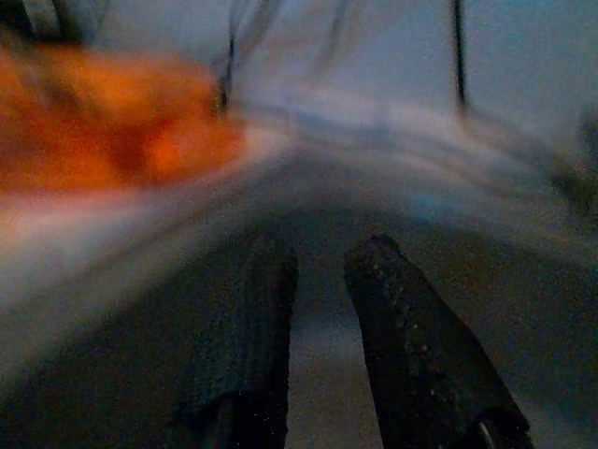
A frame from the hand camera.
**Question:** Which one's nearer, the spot at (x=500, y=202) or the spot at (x=16, y=255)? Use a full sentence.
**Answer:** Out of the spot at (x=500, y=202) and the spot at (x=16, y=255), closest to the camera is the spot at (x=16, y=255).

**Question:** From this vantage point, how far off is the spot at (x=367, y=94) in centimeters? Use a full sentence.
**Answer:** From where the picture was taken, the spot at (x=367, y=94) is about 38.1 centimeters away.

**Question:** Report the depth value at the spot at (x=434, y=105). [centimeters] Use a full sentence.
**Answer:** Along the camera's viewing axis, the spot at (x=434, y=105) is 35.4 centimeters out.

